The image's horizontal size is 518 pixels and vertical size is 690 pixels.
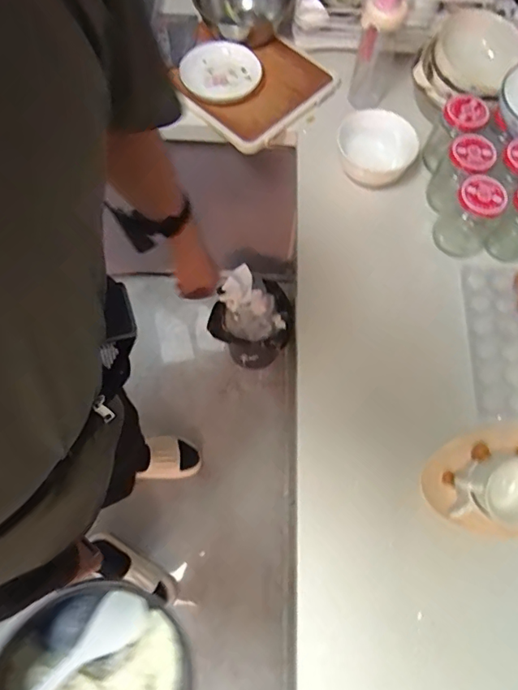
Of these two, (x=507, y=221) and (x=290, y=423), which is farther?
(x=290, y=423)

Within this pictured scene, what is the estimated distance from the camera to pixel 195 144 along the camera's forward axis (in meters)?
1.06

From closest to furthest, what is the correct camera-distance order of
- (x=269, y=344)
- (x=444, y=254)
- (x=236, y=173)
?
(x=444, y=254) < (x=236, y=173) < (x=269, y=344)

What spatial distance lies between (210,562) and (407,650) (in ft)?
2.88

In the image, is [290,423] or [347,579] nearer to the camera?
[347,579]

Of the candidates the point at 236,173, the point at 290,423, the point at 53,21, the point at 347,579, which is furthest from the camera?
the point at 290,423

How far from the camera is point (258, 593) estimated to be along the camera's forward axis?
1.36m

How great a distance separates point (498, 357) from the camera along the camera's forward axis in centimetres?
82.6

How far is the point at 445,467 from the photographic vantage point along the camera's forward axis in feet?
2.55

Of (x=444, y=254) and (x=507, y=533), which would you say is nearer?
(x=507, y=533)

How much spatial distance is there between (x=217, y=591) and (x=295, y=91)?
52.02 inches

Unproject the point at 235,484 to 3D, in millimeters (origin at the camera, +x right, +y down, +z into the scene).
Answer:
(-72, 435, 1508)

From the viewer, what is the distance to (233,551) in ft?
4.70

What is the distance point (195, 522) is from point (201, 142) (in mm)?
1088

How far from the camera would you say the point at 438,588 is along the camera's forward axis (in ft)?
2.34

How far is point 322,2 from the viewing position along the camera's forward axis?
1017mm

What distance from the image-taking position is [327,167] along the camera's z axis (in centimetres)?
100.3

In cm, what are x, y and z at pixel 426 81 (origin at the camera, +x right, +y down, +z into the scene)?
(33.2, -52.2, 95.6)

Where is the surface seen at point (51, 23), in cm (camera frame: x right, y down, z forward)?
(-10.5, -16.3, 24.5)

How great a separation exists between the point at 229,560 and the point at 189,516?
0.18 meters

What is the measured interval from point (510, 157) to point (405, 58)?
362mm

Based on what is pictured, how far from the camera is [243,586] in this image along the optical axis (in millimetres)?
1381

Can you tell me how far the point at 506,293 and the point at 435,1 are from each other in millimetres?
657
